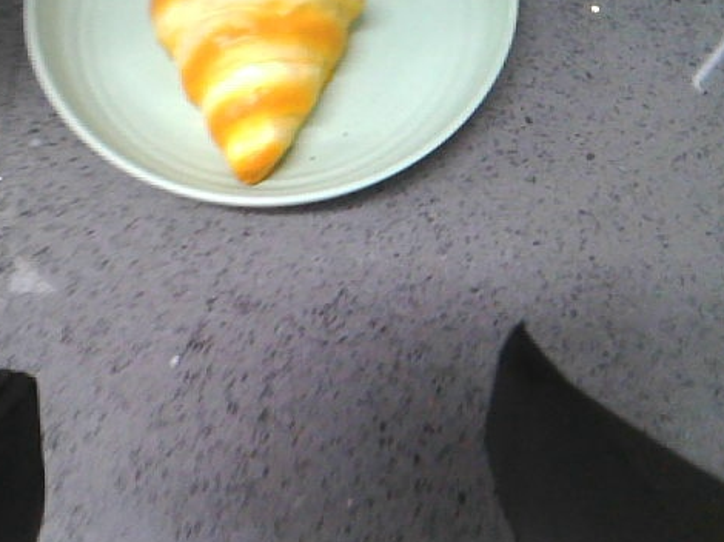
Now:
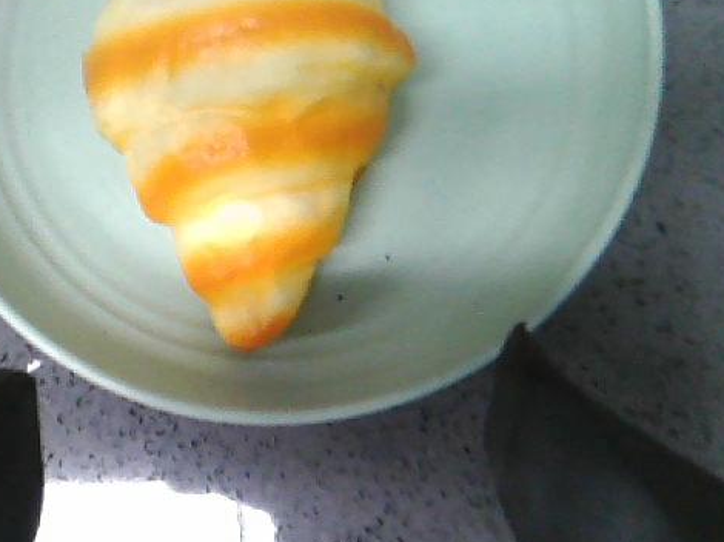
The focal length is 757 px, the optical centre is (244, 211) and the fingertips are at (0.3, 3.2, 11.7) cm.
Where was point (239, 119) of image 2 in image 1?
[252, 13]
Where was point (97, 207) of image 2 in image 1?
[150, 100]
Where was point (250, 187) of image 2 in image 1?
[257, 57]
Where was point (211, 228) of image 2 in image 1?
[230, 85]
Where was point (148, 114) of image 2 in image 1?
[193, 15]
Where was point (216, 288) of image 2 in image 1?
[231, 128]
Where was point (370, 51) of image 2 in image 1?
out of view
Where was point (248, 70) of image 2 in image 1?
out of view
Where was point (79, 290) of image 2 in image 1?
[135, 148]
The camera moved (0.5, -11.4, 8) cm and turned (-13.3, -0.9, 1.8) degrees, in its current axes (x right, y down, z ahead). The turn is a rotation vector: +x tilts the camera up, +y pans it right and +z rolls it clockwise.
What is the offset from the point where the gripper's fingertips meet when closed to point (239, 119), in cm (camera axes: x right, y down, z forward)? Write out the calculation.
Same point in image 1: (252, 13)
Lens distortion: small
With the camera's turn undone = (252, 13) rotated by (13.3, 0.9, -1.8) degrees = (256, -191)
Shift in y = -191 - 119 = -310 px
Pixels from centre = -191 - 211 = -402 px
Depth = (focal length · move down - pixels from centre · move ahead) / shift = (757 · (-11.4) - (-402) · 8) / (-310) = (-8629.8 - (-3216)) / (-310) = -5413.8 / (-310) = 17.5 cm
Right of the camera = (x - centre x) · depth / focal length = (239 - 244) · 17.5 / 757 = -0.1 cm
Down from the camera = (y - centre y) · depth / focal length = (119 - 211) · 17.5 / 757 = -2.1 cm
From the fingertips = (right, down, depth) - fingertips = (-0.1, -2.1, 17.5) - (0.3, 3.2, 11.7) = (-0.4, -5.3, 5.8) cm
Is that point where the fingertips would close? no
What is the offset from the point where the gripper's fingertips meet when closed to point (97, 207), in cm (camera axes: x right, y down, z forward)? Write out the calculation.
Same point in image 1: (150, 100)
Lens distortion: small
With the camera's turn undone = (150, 100) rotated by (13.3, 0.9, -1.8) degrees = (150, -86)
Shift in y = -86 - 207 = -293 px
Pixels from centre = -86 - 211 = -297 px
Depth = (focal length · move down - pixels from centre · move ahead) / shift = (757 · (-11.4) - (-297) · 8) / (-293) = (-8629.8 - (-2376)) / (-293) = -6253.8 / (-293) = 21.3 cm
Right of the camera = (x - centre x) · depth / focal length = (97 - 244) · 21.3 / 757 = -4.1 cm
Down from the camera = (y - centre y) · depth / focal length = (207 - 211) · 21.3 / 757 = -0.1 cm
From the fingertips = (right, down, depth) - fingertips = (-4.1, -0.1, 21.3) - (0.3, 3.2, 11.7) = (-4.4, -3.3, 9.6) cm
Is that point where the fingertips would close? no
